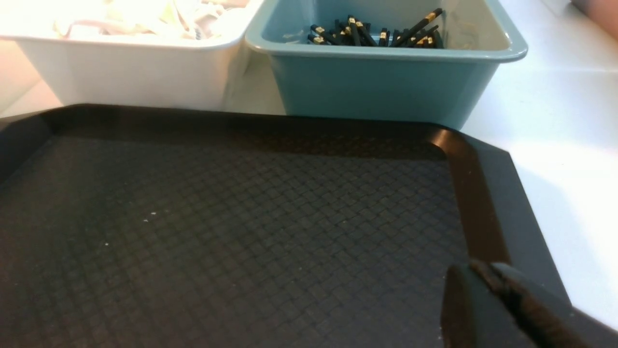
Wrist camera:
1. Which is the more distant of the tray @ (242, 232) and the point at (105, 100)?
the point at (105, 100)
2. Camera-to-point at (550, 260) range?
about 25.7cm
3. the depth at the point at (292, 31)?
about 50.7cm
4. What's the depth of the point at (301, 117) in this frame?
about 41.4cm
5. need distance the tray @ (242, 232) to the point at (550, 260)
about 19.6cm
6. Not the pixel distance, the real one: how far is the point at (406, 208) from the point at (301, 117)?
about 14.7cm
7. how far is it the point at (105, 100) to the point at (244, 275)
about 27.1cm
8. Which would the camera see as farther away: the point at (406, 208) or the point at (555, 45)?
the point at (555, 45)
